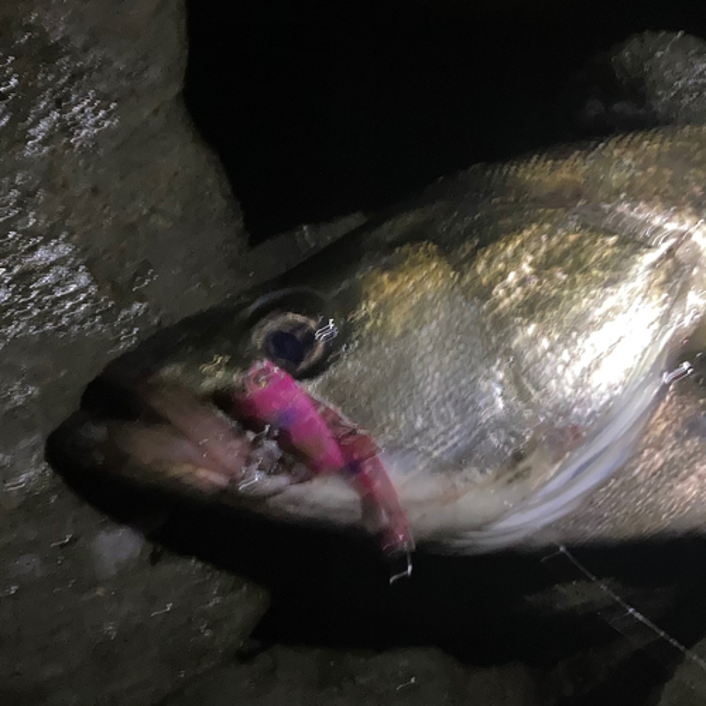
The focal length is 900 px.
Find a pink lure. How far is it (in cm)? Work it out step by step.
Pixel: (324, 442)
Endpoints: (247, 372), (411, 535)
Apparent size = √((411 − 247)² + (535 − 372)²) = 231 px
Real size ≈ 7.0 cm
Depth = focal length × real size / apparent size = 900 × 7.0 / 231 = 27.3 cm
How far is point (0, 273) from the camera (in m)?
0.355
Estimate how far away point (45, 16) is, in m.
0.340
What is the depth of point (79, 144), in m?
0.355
